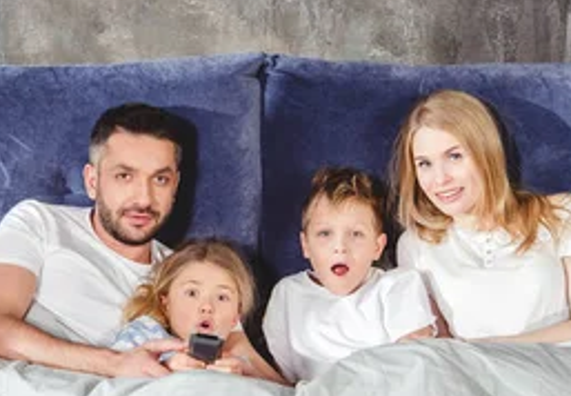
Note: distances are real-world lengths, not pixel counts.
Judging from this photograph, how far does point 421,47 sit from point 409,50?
0.09 ft

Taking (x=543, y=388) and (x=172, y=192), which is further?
(x=172, y=192)

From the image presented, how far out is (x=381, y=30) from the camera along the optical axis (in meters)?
2.72

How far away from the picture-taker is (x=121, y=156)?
228 centimetres

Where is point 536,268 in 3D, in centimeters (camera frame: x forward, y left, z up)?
(225, -48, -13)

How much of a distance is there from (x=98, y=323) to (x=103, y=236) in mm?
179

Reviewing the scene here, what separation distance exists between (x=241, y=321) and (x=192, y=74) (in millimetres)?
516

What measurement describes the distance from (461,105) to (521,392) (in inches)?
25.9

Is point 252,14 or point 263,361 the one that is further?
point 252,14

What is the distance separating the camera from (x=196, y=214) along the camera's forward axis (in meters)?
2.41

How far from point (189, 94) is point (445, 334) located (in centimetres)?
71

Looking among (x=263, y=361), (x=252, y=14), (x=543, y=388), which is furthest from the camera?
(x=252, y=14)

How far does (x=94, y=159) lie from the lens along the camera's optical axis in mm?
2330

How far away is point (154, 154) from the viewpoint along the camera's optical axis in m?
2.28

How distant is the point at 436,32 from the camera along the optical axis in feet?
8.90

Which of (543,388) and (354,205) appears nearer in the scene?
(543,388)

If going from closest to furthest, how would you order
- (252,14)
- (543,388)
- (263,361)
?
(543,388) < (263,361) < (252,14)

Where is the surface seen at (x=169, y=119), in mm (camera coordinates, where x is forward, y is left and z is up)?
(2363, 233, 159)

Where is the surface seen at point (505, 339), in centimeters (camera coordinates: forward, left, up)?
(219, -41, -26)

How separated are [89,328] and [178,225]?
28cm

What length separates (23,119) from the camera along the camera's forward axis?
2.38 meters

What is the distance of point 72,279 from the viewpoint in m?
2.31

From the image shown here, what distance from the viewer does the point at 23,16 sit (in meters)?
2.73
